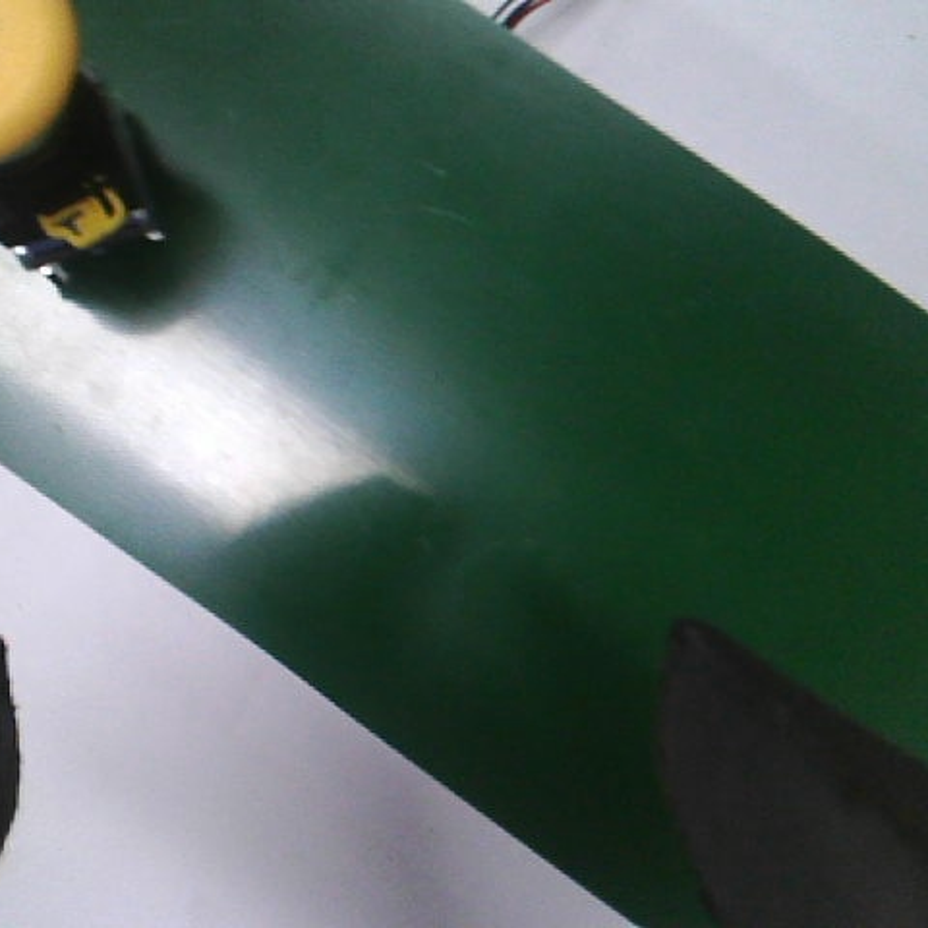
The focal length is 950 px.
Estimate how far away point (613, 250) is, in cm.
21.7
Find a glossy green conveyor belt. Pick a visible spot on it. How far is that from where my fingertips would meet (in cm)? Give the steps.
Where the fingertips would meet: at (358, 703), depth ≈ 11.7 cm
Glossy green conveyor belt: at (470, 391), depth ≈ 21.5 cm
Ahead = object depth - fingertip depth = 21.5 - 11.7 = 9.8 cm
Right of the fingertips ≈ 2.8 cm
Down from the fingertips ≈ -4.3 cm
Straight-line distance = √(ahead² + right² + down²) = √(9.8² + 2.8² + (-4.3)²) = 11.1 cm
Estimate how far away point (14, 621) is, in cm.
28.1
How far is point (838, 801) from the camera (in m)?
0.080
